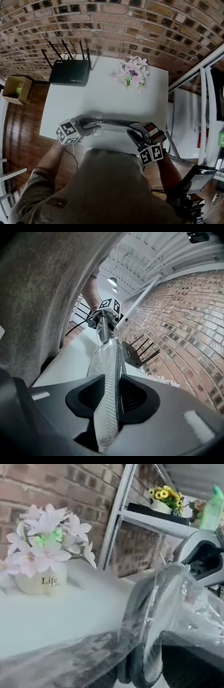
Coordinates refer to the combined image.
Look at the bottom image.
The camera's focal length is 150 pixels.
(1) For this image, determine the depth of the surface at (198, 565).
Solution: Approximately 0.267 meters.
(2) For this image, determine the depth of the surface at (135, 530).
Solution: Approximately 1.019 meters.
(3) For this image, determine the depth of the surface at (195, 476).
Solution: Approximately 0.814 meters.
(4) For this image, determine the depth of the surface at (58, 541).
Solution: Approximately 0.302 meters.
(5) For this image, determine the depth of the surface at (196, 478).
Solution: Approximately 0.840 meters.
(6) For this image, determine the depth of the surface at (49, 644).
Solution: Approximately 0.237 meters.
